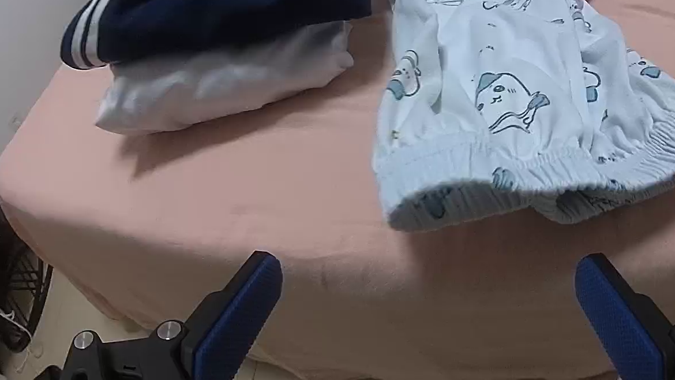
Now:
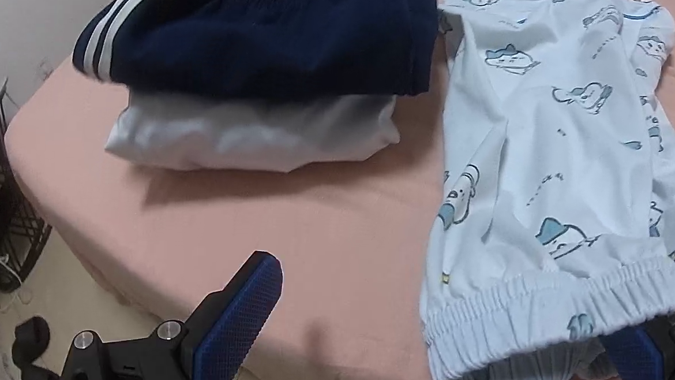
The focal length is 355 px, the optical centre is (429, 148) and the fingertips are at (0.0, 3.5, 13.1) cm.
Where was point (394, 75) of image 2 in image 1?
[341, 1]
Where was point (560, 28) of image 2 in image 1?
out of view
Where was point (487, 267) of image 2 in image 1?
[432, 126]
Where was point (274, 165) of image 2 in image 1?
[247, 103]
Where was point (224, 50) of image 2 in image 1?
[197, 3]
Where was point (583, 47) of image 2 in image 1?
out of view
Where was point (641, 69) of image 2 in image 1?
out of view
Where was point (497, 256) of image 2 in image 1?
[441, 118]
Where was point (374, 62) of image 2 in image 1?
out of view
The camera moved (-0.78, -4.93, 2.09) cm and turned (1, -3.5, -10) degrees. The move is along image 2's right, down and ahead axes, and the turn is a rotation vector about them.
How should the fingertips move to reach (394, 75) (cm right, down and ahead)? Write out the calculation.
Same point in image 1: (341, 1)
Lens distortion: too large to triangulate
Depth by eye ≈ 15.9 cm
Right of the camera = (x − centre x) × depth / focal length = (394 − 429) × 15.9 / 355 = -1.6 cm
Down from the camera = (y − centre y) × depth / focal length = (75 − 148) × 15.9 / 355 = -3.3 cm
Offset = (right, down, depth) − fingertips = (-1.6, -3.3, 15.9) − (0.0, 3.5, 13.1) = (-1.6, -6.8, 2.8) cm
Between the fingers? no
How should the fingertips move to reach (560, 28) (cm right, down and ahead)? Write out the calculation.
Same point in image 1: out of view, so can't triangulate
Depth by eye ≈ 25.5 cm
Right of the camera ≈ 10.4 cm
Down from the camera ≈ -9.5 cm
Offset = (right, down, depth) − fingertips = (10.4, -9.5, 25.5) − (0.0, 3.5, 13.1) = (10.4, -13.0, 12.4) cm
Between the fingers? no
